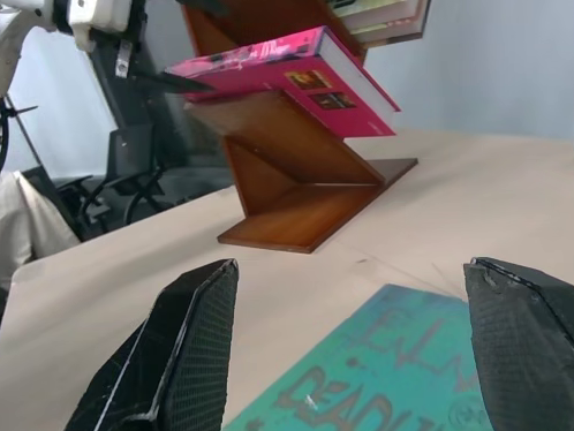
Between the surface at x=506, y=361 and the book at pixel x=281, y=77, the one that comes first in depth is the surface at x=506, y=361.
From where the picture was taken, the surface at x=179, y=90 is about 51.3 centimetres away.
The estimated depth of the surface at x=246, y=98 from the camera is 53.0 centimetres.
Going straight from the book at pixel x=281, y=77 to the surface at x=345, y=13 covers 15.7 centimetres.
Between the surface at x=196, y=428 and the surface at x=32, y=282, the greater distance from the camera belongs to the surface at x=32, y=282.
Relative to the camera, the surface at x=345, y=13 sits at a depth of 56.0 centimetres.
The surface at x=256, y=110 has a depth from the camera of 54.5 centimetres.
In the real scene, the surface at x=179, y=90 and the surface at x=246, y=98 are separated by 7.5 centimetres, point to point.
